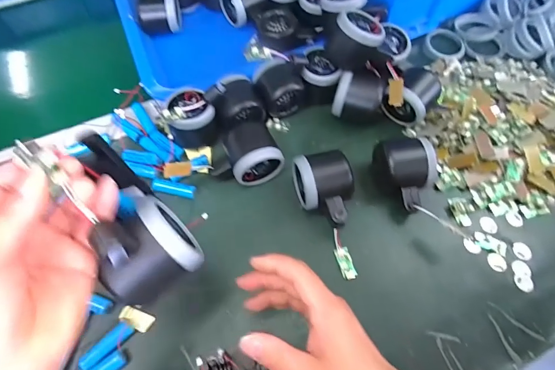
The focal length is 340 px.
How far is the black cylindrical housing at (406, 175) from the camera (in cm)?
38.2
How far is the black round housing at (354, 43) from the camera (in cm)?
42.6
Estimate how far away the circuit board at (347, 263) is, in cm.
36.2
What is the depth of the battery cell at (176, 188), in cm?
39.8
